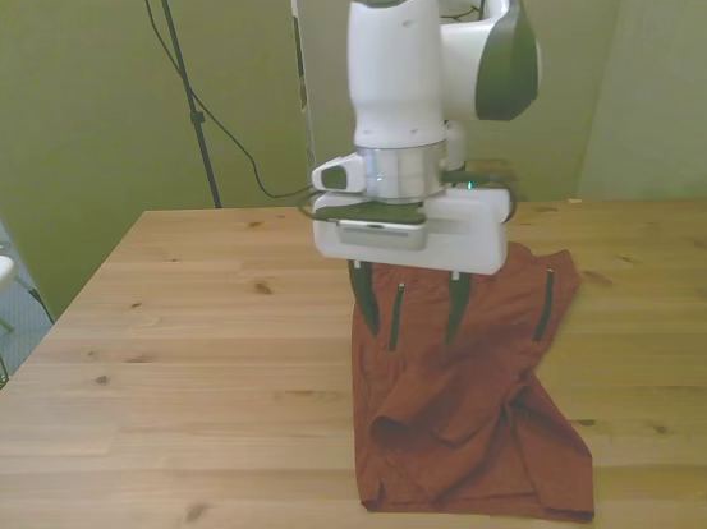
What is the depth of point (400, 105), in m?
0.43
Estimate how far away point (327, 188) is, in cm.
50.0
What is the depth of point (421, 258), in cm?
50.1
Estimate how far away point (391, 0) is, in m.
0.41
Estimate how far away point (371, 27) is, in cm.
41.5
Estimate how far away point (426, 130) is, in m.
0.45
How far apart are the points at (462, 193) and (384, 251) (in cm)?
10.1
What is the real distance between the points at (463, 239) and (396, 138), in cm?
11.4
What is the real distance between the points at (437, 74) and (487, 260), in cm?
17.3
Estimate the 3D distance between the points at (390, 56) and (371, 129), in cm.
6.4
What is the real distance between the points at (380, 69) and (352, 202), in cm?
13.3
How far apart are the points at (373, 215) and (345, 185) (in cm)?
4.4
